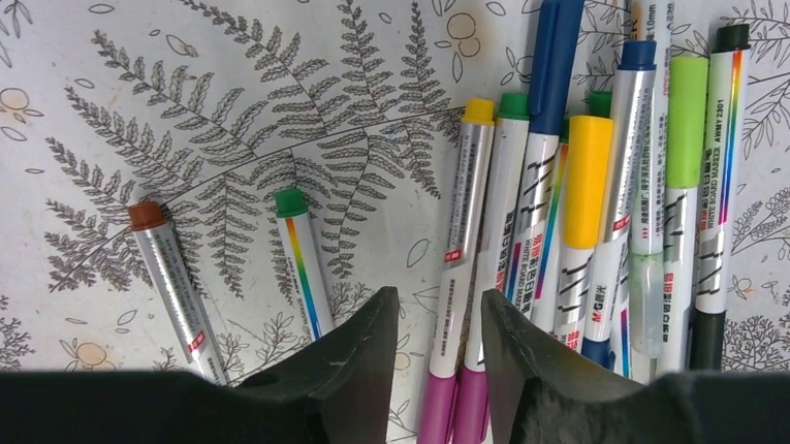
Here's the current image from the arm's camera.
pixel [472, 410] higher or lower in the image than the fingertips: Lower.
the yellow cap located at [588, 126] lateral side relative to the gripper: Right.
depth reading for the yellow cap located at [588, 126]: 129 millimetres.
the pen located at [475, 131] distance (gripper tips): 56 millimetres.
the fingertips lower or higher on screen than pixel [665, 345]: Higher.
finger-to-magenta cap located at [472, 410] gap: 53 millimetres.
